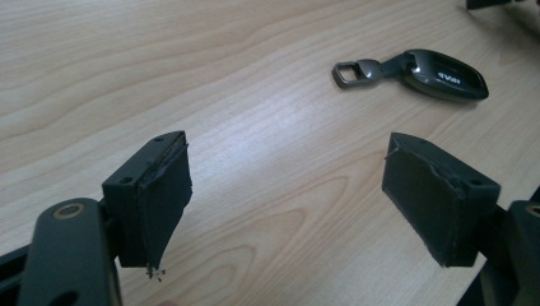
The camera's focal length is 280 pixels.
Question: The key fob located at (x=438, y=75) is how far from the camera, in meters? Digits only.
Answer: 0.223

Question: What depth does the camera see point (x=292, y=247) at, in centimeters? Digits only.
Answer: 15.3

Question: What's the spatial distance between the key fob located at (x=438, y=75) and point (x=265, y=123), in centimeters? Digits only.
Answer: 15.3

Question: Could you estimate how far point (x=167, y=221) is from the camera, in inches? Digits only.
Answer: 3.4

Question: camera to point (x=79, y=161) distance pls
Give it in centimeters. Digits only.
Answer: 13.7

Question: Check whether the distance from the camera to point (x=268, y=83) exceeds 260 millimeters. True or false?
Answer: False

